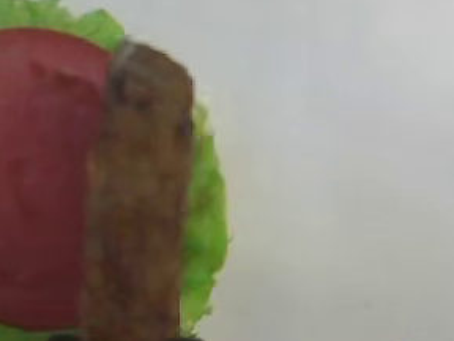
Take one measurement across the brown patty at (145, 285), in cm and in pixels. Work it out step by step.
Physical size ≈ 1.4 cm
Opposite edges: (84, 280), (180, 288)
Size in the image = √((180 - 84)² + (288 - 280)²) = 96 px
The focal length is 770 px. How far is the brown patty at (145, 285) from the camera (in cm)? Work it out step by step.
Distance = focal length · physical size / size in the image = 770 · 1.4 / 96 = 11.2 cm
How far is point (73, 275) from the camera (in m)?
0.22
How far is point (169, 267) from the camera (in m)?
0.11
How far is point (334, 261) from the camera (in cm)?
23.4
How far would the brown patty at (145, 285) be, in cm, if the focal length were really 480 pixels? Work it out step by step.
Distance = focal length · physical size / size in the image = 480 · 1.4 / 96 = 7.0 cm
